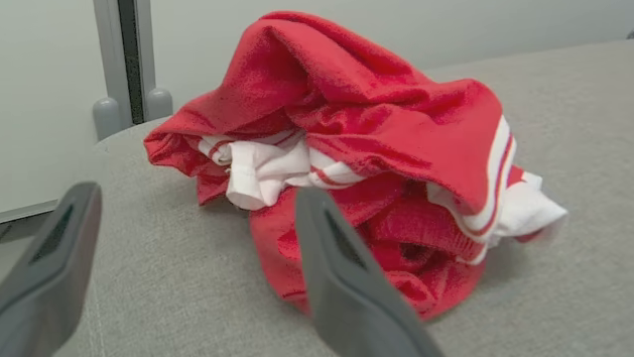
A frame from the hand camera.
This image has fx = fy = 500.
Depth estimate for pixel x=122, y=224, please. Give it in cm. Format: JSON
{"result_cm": 31.7}
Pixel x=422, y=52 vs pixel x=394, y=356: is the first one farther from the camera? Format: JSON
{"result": true}
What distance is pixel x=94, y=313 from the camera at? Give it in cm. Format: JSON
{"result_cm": 27.2}
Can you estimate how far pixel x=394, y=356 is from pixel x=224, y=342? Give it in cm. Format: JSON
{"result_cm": 18.9}
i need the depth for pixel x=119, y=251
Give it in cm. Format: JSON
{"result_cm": 29.9}
